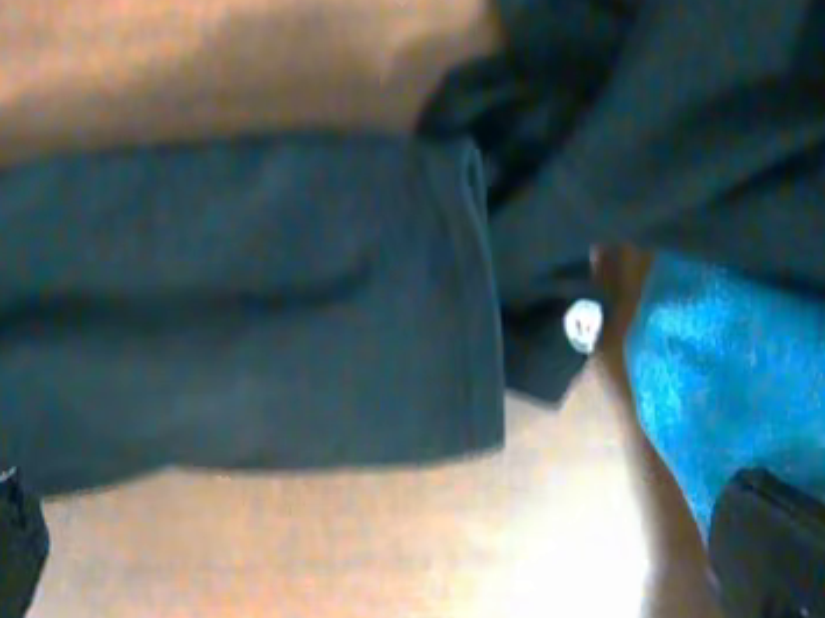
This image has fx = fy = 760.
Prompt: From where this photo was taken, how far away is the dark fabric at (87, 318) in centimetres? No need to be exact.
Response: about 28 centimeters

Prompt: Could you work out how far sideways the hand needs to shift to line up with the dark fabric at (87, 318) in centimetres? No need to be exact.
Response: 11 centimeters to the left

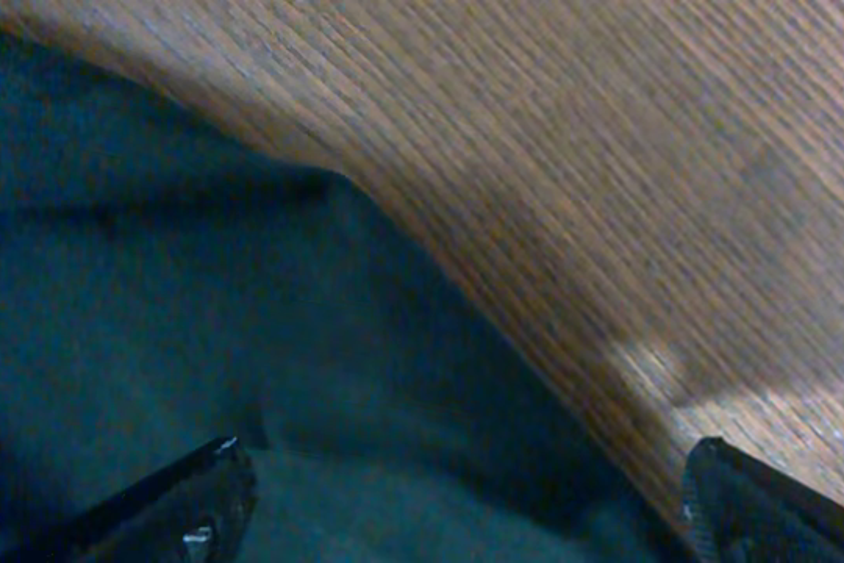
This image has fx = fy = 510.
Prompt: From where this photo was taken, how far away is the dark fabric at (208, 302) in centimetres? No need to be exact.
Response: about 12 centimeters

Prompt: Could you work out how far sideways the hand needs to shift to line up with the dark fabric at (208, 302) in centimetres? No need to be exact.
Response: 6 centimeters to the left

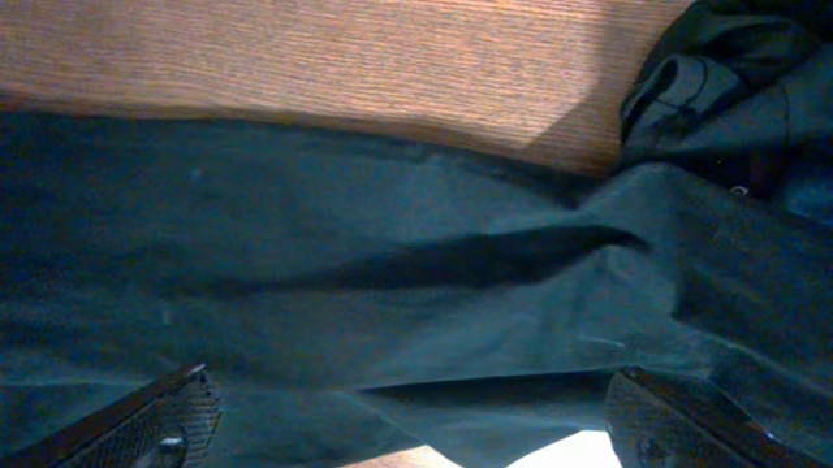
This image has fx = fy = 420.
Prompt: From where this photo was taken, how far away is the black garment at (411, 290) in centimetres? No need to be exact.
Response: about 28 centimeters

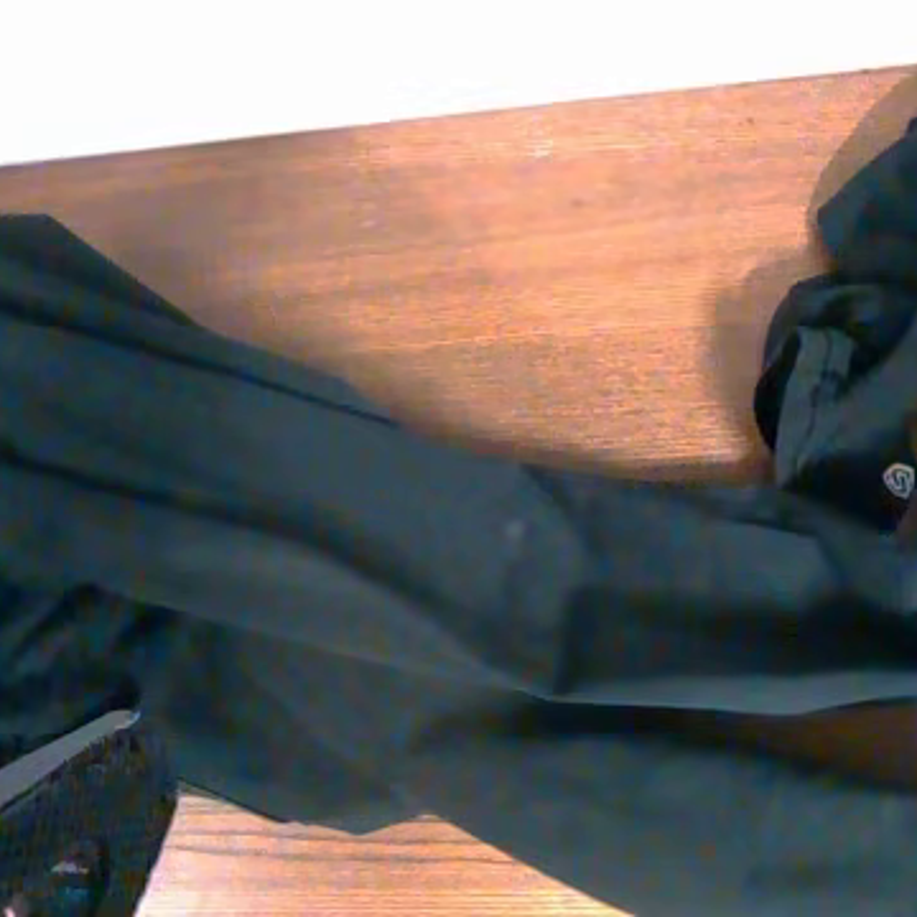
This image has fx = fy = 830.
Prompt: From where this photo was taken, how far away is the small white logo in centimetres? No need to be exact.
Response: about 42 centimeters

